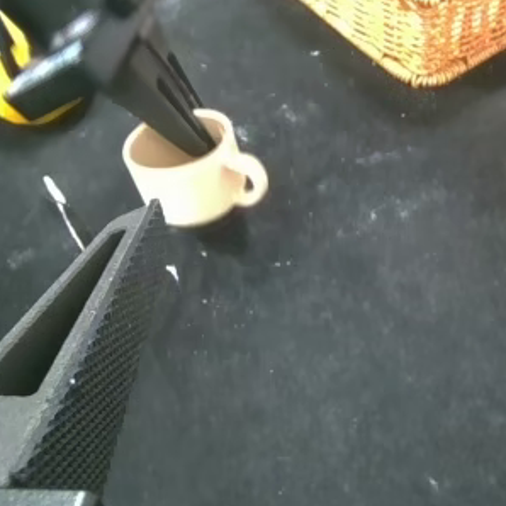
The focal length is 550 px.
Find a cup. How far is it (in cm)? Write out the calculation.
Position in the image: (211, 184)
Endpoints: (138, 188), (236, 149)
Size in the image = √((236 - 138)² + (188 - 149)²) = 105 px
Actual size ≈ 5.4 cm
Depth = focal length · actual size / size in the image = 550 · 5.4 / 105 = 28.3 cm
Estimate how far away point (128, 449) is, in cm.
25.1
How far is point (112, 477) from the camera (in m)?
0.244
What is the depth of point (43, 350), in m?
0.090
